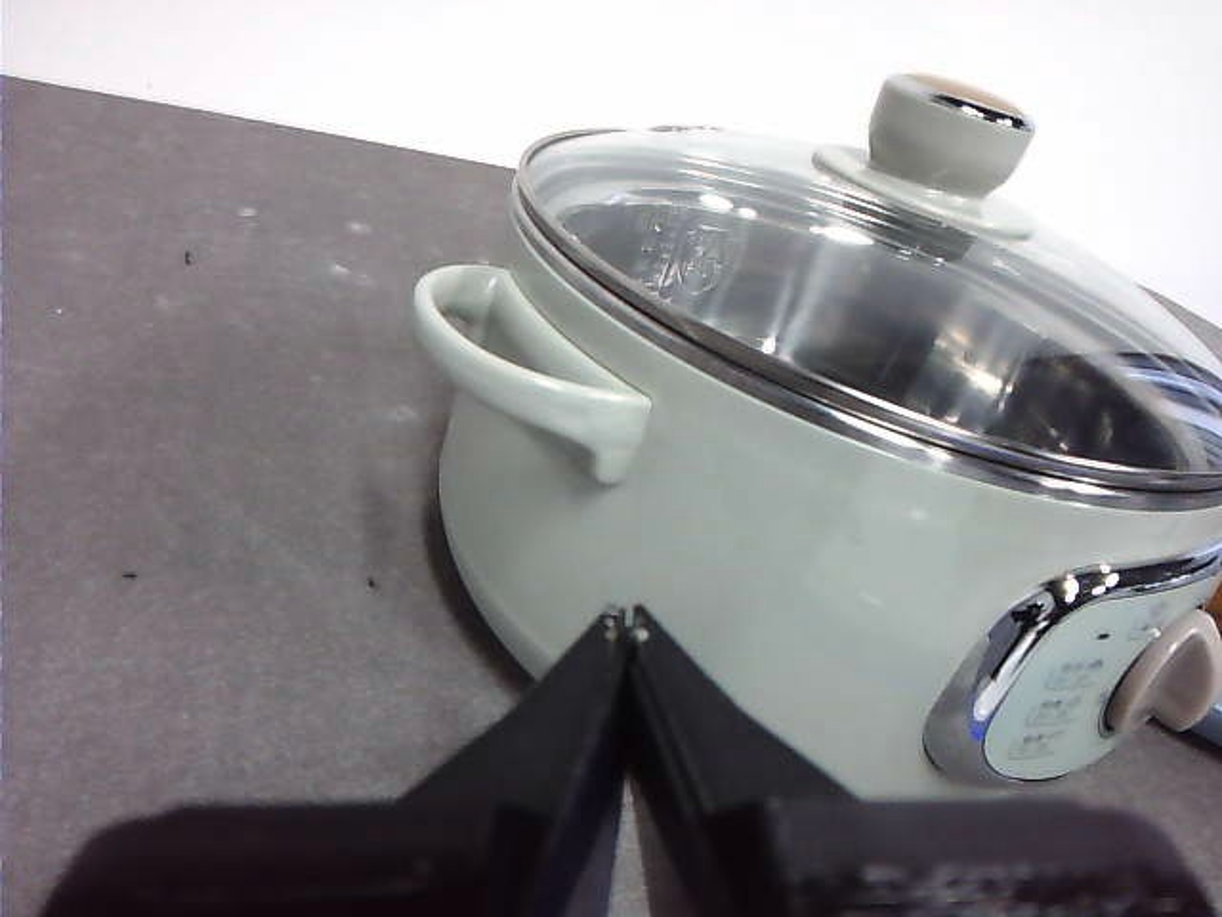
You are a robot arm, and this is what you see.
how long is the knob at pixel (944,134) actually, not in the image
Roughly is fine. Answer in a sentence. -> I'd say 0.04 m.
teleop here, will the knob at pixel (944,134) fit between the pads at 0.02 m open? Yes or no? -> No.
